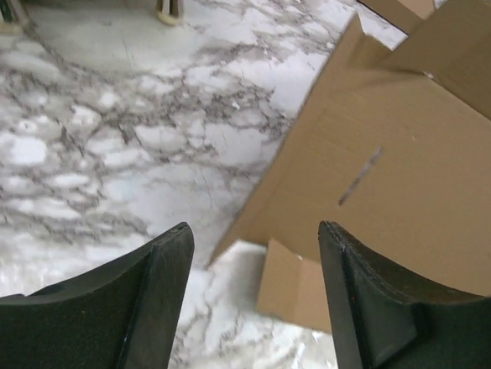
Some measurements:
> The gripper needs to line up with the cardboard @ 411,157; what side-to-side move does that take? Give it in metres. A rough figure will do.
0.11 m to the right.
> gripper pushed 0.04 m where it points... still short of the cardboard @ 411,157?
Yes.
